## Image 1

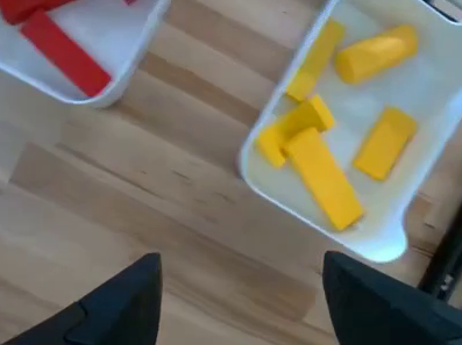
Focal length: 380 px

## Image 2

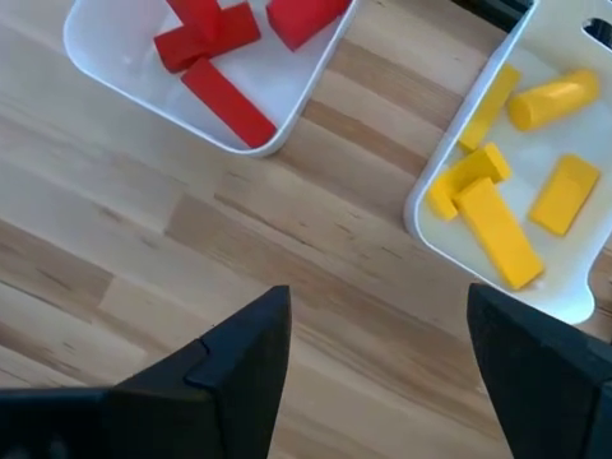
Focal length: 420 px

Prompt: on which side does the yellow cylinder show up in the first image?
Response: Right.

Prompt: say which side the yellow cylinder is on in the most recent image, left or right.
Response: Right.

